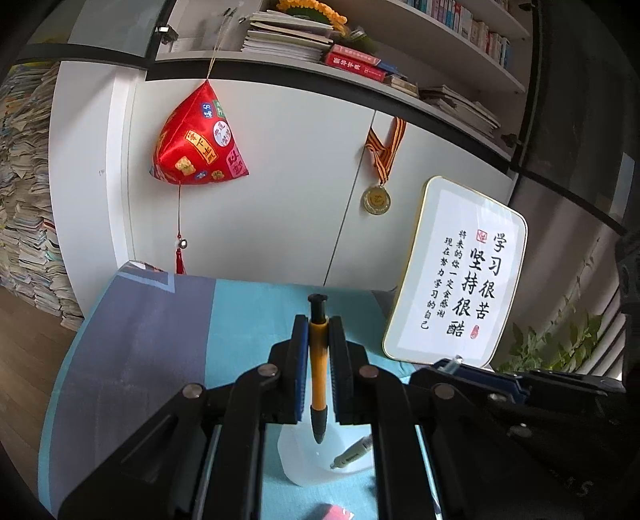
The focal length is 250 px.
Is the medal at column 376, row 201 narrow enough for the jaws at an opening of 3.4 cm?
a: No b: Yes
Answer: a
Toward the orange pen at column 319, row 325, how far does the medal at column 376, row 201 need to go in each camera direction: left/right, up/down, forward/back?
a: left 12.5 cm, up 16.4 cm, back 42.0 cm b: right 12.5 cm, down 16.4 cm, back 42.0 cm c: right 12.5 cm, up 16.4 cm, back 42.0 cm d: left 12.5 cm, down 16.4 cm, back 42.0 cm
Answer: d
